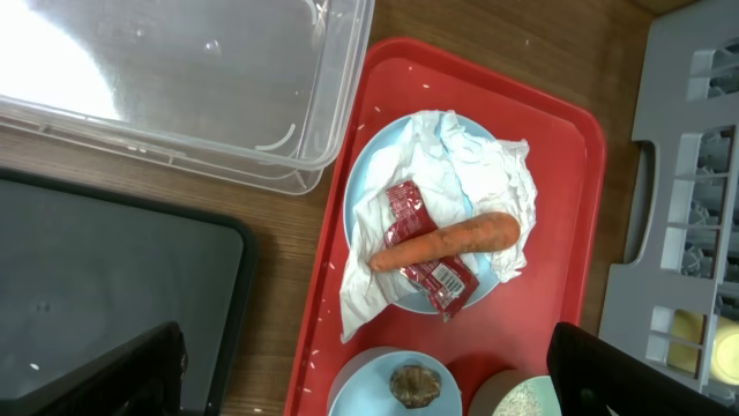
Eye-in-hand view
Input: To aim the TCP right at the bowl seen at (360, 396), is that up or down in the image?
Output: Down.
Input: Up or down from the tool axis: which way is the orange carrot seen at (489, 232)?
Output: Down.
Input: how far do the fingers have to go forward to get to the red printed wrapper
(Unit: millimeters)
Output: 211 millimetres.
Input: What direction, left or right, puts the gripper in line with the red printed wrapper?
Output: Right.
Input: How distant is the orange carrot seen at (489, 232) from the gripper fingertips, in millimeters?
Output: 264 millimetres.
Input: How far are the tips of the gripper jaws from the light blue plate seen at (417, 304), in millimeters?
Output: 253 millimetres.
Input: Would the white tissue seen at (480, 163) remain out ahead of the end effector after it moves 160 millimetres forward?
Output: Yes.
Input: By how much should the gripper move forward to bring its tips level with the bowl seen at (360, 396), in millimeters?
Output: 154 millimetres.
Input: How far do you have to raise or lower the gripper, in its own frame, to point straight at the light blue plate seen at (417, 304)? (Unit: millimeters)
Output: Down 154 millimetres.
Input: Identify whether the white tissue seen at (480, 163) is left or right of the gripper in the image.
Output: Right.
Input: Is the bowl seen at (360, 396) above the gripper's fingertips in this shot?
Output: No.
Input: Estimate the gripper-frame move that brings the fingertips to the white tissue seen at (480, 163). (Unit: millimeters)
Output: Right 105 millimetres, then down 45 millimetres, then forward 268 millimetres.
